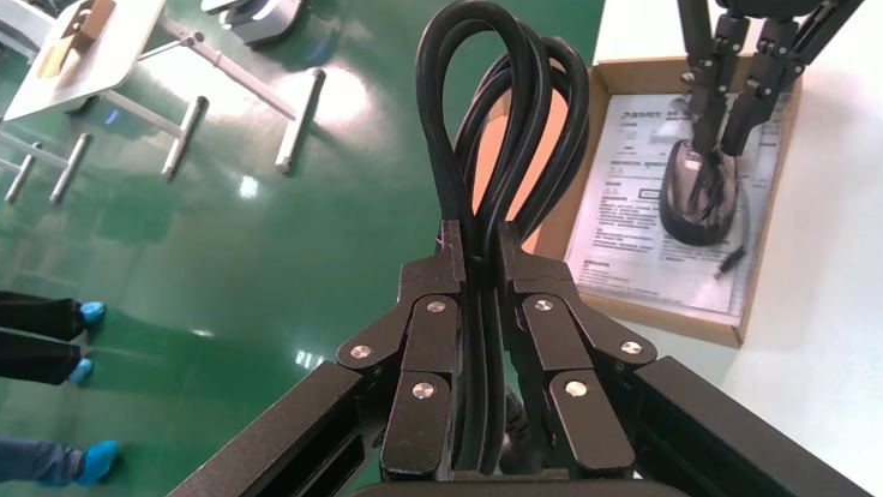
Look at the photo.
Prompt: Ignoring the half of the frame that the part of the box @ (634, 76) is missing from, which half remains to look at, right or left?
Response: right

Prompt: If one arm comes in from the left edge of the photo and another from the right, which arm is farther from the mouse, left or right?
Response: left

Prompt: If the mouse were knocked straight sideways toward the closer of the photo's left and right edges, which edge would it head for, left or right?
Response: right

